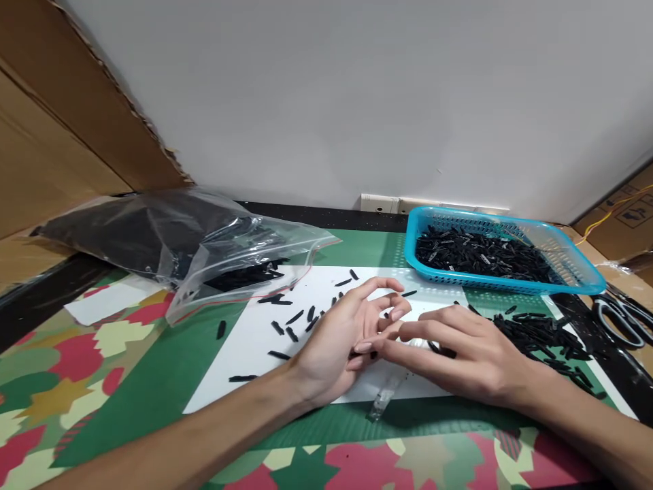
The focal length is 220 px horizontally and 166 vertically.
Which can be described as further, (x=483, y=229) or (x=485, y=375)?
(x=483, y=229)

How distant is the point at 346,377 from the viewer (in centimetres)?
19.7

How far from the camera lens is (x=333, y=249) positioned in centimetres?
39.7

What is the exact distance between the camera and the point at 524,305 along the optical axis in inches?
10.08

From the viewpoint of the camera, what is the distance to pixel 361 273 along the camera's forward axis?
0.341 meters

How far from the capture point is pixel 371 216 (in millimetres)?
486

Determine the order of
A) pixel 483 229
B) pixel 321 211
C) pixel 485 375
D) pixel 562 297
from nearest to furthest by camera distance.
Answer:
pixel 485 375, pixel 562 297, pixel 483 229, pixel 321 211

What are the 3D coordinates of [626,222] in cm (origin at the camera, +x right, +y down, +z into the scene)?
(57.9, -5.9, 26.4)

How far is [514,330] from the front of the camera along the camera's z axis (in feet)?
0.732

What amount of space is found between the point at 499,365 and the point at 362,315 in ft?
0.438

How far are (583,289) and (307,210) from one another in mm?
523

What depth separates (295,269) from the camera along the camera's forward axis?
35.6cm

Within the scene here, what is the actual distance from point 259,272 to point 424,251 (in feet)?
0.825

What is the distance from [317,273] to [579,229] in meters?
0.627

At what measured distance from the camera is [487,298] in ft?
0.906

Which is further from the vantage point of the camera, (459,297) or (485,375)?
(459,297)

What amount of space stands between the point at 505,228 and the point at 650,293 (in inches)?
11.54

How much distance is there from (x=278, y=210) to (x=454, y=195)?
0.384m

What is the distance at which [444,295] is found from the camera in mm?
293

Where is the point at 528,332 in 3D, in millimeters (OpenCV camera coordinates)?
(256, 156, 219)

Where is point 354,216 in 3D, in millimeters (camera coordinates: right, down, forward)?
(61, -82, 486)

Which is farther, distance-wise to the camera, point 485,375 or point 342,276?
point 342,276

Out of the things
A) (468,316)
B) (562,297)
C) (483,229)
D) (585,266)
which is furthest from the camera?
(483,229)
